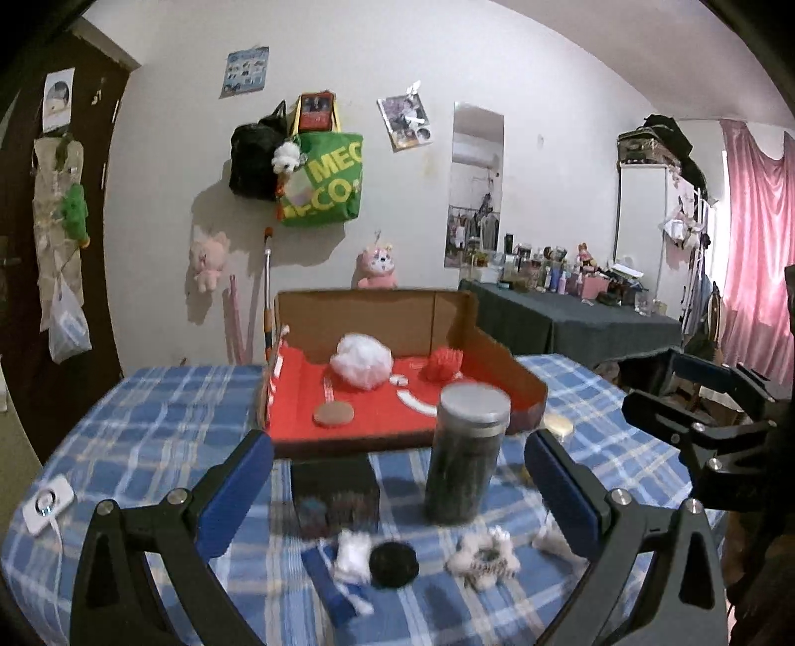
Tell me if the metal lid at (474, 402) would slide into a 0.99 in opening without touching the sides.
no
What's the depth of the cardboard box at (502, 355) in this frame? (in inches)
18.8 in
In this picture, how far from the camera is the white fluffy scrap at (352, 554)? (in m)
0.188 m
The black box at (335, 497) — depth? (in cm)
20.8 cm
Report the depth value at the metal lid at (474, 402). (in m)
0.228 m
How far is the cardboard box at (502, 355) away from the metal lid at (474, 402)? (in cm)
27.4 cm
